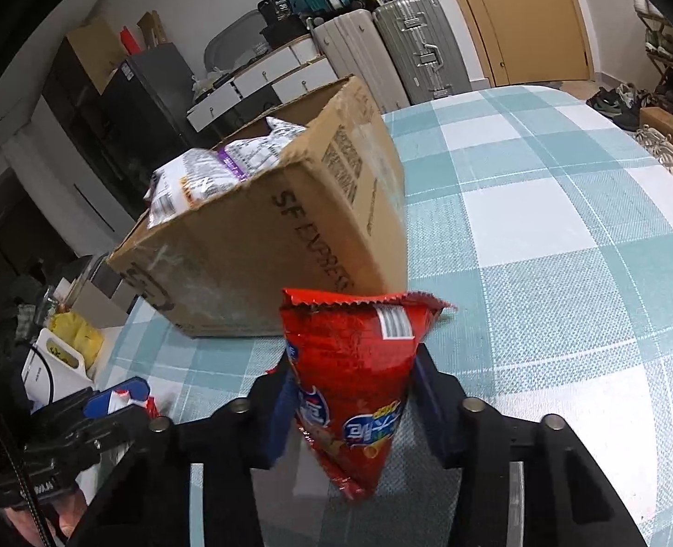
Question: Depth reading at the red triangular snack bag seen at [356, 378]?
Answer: about 9.4 cm

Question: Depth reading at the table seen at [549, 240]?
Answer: about 13.4 cm

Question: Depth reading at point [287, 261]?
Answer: about 11.3 cm

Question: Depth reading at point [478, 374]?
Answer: about 11.2 cm

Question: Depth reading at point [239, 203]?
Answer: about 9.4 cm

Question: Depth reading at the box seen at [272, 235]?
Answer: about 10.3 cm

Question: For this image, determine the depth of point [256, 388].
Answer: about 8.7 cm

